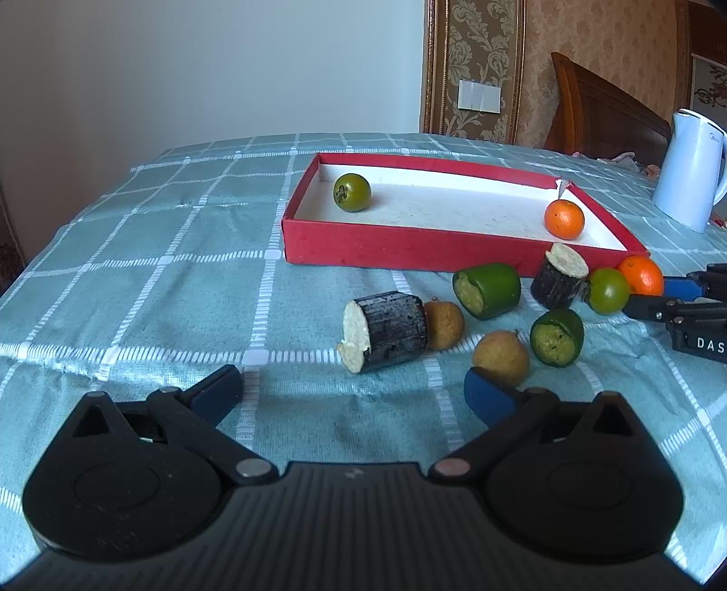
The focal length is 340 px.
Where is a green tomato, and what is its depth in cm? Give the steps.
Pixel: (352, 192)
Edge pixels: (352, 173), (352, 212)
Size in the image = 212 - 173 = 39 px
Real size ≈ 3.6 cm
Depth = focal length · real size / size in the image = 340 · 3.6 / 39 = 31.4 cm
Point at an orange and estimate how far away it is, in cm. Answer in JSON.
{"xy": [565, 220], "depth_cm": 27.6}
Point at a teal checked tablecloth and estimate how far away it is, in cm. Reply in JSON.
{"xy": [159, 273], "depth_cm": 22.8}
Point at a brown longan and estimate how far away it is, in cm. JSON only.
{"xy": [501, 357], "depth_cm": 14.2}
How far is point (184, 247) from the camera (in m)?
0.260
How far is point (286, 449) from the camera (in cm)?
12.5
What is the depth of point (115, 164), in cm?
67.4
